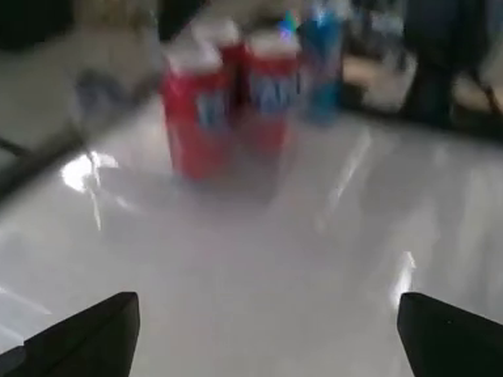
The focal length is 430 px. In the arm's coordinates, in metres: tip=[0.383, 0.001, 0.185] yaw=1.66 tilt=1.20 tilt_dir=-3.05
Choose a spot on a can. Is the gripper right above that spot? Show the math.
Can: pixel (197, 79)
Spot straight below the gripper: below the picture
Offset right in the picture: about -0.048 m
Offset up in the picture: about 0.327 m
Picture right, in the arm's axes = (cos(yaw), sin(yaw)) = (cos(1.66), sin(1.66)) = (-0.089, 0.996)
Picture up, in the arm's axes = (-sin(yaw), cos(yaw)) = (-0.996, -0.089)
Move = offset right * picture right + offset up * picture up = -0.048 * (-0.089, 0.996) + 0.327 * (-0.996, -0.089) = (-0.321, -0.077) m
Target = tip + move = (0.383, 0.001) + (-0.321, -0.077) = (0.062, -0.076) m
Length of the move = sqrt((-0.321)^2 + (-0.077)^2) = 0.330 m
Lined up (within 0.02 m)? 0.330 >= 0.02, so no
